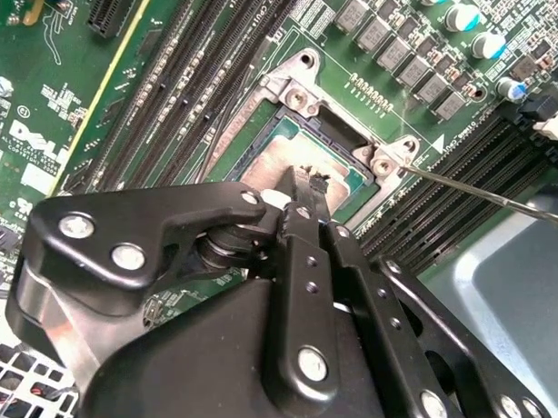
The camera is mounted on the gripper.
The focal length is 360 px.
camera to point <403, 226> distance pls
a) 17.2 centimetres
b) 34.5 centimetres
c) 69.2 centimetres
a) 17.2 centimetres
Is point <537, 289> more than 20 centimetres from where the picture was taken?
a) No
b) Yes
a) No
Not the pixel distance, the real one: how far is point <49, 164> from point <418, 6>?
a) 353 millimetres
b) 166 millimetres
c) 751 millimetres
b) 166 millimetres
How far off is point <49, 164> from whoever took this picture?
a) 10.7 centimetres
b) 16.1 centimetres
b) 16.1 centimetres
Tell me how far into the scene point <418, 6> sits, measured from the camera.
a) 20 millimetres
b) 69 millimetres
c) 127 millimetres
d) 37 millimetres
c) 127 millimetres
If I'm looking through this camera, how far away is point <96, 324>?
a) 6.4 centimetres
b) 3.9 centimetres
a) 6.4 centimetres
